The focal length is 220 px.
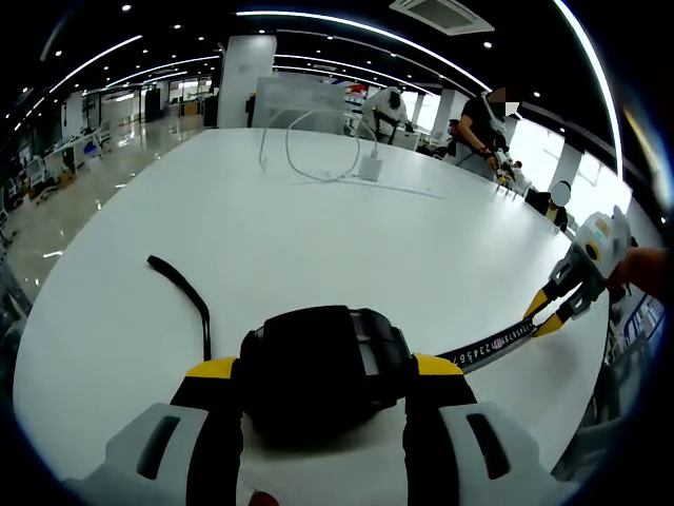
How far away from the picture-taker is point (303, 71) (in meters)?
4.652

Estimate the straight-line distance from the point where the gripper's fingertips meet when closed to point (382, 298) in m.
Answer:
0.114

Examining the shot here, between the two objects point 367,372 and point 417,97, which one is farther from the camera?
point 417,97

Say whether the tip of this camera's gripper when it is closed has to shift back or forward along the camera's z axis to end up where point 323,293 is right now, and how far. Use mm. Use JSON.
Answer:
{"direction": "forward", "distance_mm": 94}

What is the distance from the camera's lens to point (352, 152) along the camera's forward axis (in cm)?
68.4

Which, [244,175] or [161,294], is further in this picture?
[244,175]

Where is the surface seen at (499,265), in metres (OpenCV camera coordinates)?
(0.309, 0.019, 0.325)

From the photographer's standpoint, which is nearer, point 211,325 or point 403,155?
point 211,325

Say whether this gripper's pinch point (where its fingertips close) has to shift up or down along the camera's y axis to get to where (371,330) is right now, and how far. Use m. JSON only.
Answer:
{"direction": "up", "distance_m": 0.028}

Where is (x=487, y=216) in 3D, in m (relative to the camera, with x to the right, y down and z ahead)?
(0.446, -0.110, 0.521)

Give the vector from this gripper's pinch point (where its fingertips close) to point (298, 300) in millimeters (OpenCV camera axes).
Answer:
(-34, -17, 82)

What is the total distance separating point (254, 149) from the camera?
55.1cm

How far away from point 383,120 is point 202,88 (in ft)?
15.419

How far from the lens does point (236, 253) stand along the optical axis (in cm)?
22.8

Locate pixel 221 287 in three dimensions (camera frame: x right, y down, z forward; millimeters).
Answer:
(-103, 30, 190)

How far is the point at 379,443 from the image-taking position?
111mm

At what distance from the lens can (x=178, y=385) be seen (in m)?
0.111

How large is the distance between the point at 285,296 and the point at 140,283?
0.158 metres

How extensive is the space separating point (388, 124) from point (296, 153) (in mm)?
2403

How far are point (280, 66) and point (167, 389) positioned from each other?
22.729 ft

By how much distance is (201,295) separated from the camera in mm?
177

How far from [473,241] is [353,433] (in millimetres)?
390

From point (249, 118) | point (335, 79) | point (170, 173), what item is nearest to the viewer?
point (170, 173)

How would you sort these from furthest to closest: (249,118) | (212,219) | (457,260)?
1. (249,118)
2. (457,260)
3. (212,219)

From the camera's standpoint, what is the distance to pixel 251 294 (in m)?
0.192

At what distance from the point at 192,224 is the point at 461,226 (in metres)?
0.484

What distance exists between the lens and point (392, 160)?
2.355 feet
